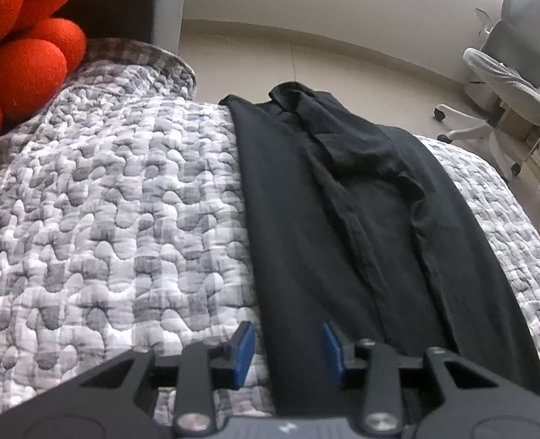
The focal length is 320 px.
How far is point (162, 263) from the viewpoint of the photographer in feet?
0.663

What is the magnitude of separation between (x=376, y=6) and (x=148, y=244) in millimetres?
2071

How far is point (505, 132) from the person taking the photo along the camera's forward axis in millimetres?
1715

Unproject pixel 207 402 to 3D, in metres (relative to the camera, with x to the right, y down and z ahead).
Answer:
(-0.015, 0.041, 0.064)

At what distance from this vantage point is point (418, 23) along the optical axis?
5.361ft

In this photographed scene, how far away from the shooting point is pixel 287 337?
0.171m

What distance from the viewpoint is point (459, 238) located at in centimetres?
24.9

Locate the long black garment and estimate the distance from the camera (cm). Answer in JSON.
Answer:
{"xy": [360, 226], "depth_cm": 23.9}

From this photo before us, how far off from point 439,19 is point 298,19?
0.924 m

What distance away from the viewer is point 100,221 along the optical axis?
0.209 metres

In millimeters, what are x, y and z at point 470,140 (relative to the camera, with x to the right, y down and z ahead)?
(1007, -431, 1367)

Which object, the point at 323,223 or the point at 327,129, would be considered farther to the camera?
the point at 327,129

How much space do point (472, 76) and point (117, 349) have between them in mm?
2542

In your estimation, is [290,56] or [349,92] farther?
[290,56]

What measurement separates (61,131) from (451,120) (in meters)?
1.737

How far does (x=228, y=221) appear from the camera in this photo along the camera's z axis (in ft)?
0.773

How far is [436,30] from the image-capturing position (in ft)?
5.386

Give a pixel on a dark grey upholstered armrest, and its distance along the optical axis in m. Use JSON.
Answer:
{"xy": [137, 7], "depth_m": 0.403}

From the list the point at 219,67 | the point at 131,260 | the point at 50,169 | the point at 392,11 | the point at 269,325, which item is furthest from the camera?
the point at 392,11

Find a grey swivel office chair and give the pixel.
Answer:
[527, 80]
